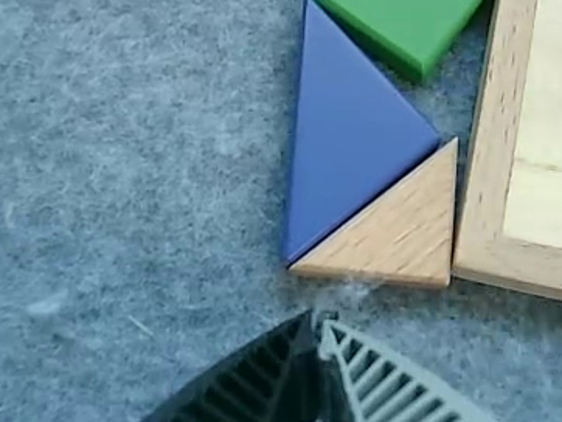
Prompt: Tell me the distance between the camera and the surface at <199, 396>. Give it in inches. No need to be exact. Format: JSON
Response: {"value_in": 4}

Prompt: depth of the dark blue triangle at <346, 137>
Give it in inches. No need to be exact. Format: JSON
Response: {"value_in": 6}

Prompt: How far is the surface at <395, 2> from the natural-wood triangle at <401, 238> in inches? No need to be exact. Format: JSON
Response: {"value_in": 2}

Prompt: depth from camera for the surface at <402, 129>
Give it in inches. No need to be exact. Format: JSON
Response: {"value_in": 6}

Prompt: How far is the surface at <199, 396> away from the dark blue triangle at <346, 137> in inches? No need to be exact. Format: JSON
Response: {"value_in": 3}

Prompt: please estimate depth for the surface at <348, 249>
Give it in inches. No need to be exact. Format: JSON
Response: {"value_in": 6}

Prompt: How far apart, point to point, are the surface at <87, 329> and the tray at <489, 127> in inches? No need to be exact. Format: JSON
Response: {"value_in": 4}

